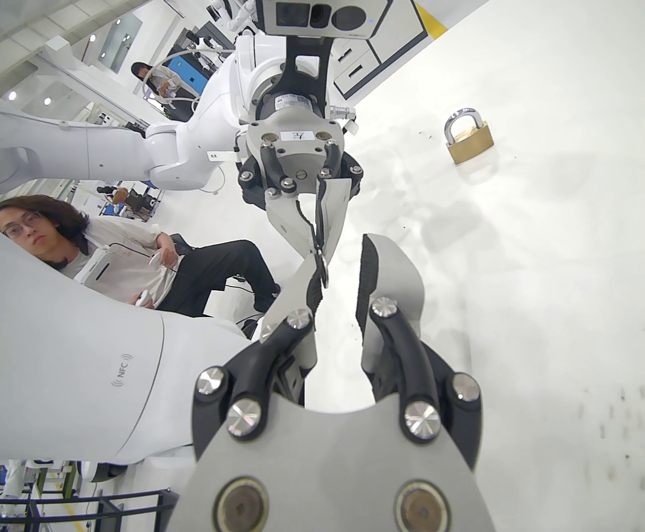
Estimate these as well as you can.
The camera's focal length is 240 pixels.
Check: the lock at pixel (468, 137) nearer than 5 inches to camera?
no
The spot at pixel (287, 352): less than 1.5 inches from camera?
no
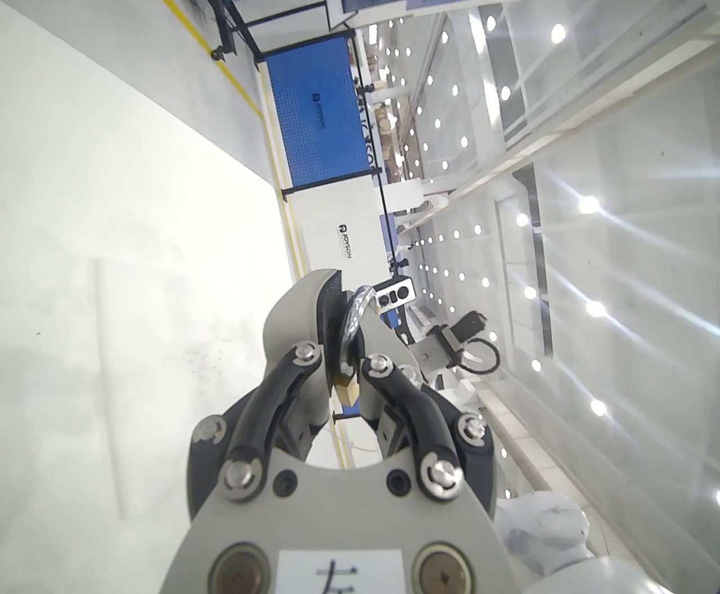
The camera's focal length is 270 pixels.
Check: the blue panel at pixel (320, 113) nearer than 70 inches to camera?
no
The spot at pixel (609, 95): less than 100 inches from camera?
no
